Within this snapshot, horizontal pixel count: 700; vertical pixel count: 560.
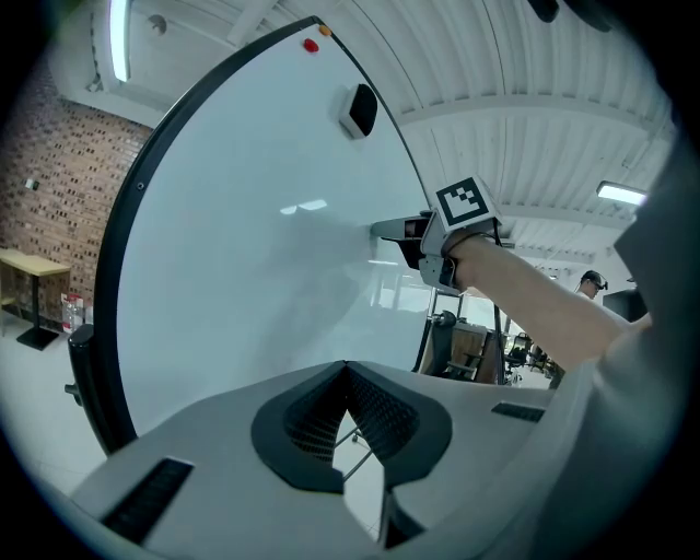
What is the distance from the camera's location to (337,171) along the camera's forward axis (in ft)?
0.715

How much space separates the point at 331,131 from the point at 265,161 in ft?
0.430

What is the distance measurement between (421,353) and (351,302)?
7.619ft

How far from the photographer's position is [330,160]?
0.672ft

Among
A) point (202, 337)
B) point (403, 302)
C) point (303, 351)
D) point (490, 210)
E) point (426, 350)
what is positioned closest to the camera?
point (202, 337)

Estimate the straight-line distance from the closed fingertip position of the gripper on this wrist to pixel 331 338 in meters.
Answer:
0.153

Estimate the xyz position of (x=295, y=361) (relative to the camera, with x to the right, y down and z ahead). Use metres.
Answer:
(-0.068, 0.111, 0.200)

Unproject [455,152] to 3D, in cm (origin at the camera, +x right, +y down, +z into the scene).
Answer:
(123.1, -142.8, 140.0)

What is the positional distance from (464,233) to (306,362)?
0.923ft

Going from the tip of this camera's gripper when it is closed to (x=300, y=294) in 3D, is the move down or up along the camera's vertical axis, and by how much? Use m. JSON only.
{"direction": "up", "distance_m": 0.033}

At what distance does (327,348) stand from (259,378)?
11.3 cm

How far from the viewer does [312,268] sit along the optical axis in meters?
0.206

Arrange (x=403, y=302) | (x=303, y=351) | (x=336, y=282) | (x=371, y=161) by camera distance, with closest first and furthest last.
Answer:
1. (x=303, y=351)
2. (x=336, y=282)
3. (x=371, y=161)
4. (x=403, y=302)

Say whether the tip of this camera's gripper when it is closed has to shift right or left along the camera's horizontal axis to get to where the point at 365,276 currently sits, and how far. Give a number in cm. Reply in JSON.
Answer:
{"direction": "right", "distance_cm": 2.8}

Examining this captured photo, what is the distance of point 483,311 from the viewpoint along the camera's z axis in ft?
11.716

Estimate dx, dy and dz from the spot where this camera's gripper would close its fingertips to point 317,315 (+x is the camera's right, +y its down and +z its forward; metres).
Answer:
(-0.048, -0.001, 0.113)

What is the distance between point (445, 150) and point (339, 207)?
6.932 feet

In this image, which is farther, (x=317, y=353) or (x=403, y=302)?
(x=403, y=302)

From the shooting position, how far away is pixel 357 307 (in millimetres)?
301

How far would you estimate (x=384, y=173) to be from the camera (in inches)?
13.01

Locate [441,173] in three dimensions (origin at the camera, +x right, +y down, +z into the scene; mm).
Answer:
(1233, -1373, 1772)

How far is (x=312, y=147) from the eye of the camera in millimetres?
177

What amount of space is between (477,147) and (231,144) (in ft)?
7.492

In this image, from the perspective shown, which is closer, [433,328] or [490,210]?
[490,210]

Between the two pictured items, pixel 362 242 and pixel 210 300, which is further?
pixel 362 242

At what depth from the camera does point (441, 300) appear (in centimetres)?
467.9

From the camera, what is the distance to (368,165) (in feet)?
0.910
